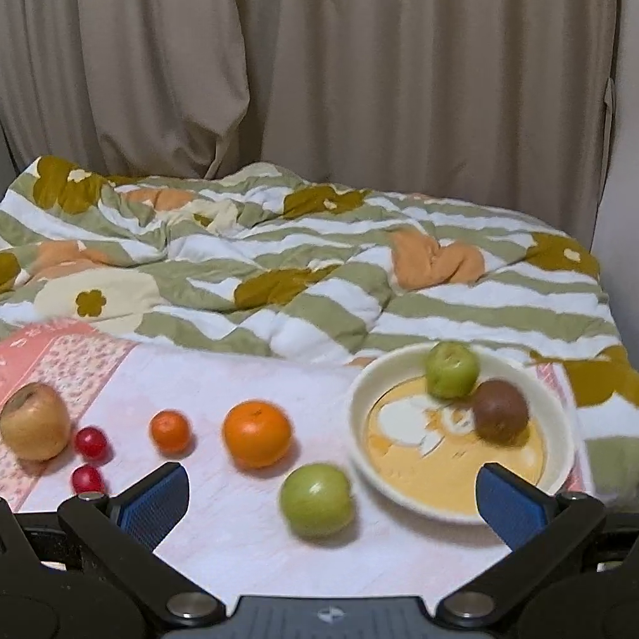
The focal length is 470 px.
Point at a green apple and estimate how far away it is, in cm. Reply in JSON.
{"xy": [316, 505], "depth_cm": 31.1}
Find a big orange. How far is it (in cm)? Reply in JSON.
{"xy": [257, 427], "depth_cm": 36.4}
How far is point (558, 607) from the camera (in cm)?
5.2
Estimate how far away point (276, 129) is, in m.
1.374
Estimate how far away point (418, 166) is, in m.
1.386
